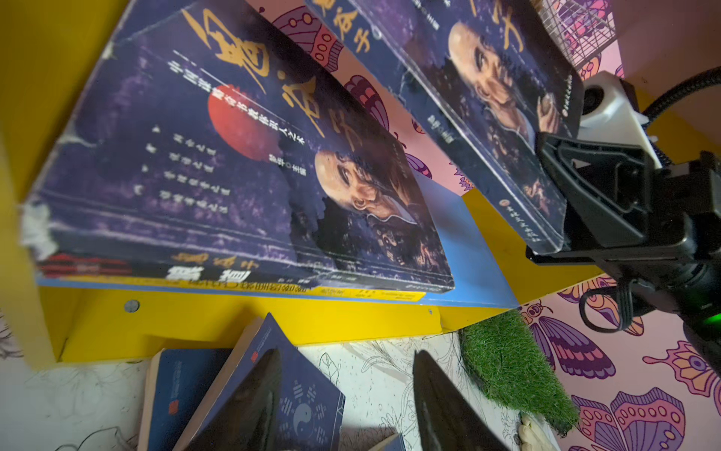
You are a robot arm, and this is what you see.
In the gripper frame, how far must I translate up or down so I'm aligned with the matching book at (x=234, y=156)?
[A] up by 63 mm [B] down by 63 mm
A
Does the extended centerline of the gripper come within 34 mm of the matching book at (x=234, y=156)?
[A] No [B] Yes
A
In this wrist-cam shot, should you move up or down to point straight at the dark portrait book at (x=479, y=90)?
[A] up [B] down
A
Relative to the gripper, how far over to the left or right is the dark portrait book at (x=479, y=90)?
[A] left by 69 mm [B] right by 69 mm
B
